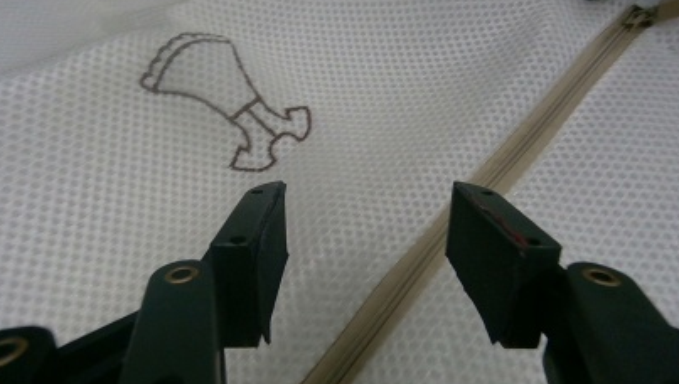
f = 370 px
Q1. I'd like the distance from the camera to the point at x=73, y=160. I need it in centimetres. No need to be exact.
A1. ~16 centimetres.

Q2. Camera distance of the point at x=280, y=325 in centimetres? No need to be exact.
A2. ~12 centimetres.

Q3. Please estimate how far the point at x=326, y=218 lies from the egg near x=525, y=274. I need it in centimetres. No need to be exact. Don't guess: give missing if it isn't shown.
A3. missing

